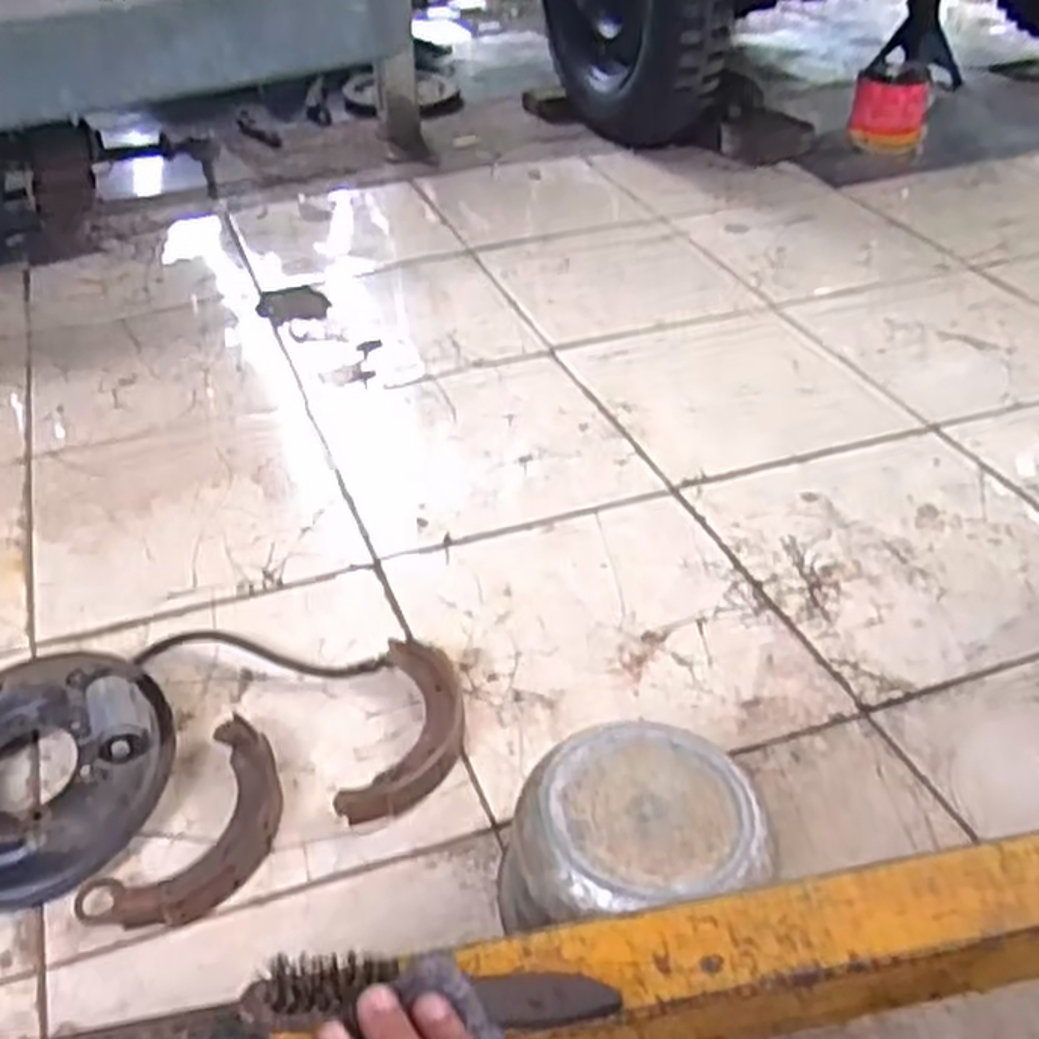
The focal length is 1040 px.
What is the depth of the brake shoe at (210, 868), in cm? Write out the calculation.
Edges: (260, 731), (91, 925)
True span across the line of sight: about 23.7 cm
Span in pixels = sqrt((260 - 91)^2 + (925 - 731)^2) = 257 px
Distance = focal length * true span / span in pixels = 1040 * 23.7 / 257 = 95.9 cm
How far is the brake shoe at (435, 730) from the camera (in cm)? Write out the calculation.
Edges: (419, 641), (354, 825)
True span across the line of sight: about 19.3 cm
Span in pixels = sqrt((419 - 354)^2 + (825 - 641)^2) = 195 px
Distance = focal length * true span / span in pixels = 1040 * 19.3 / 195 = 102.9 cm
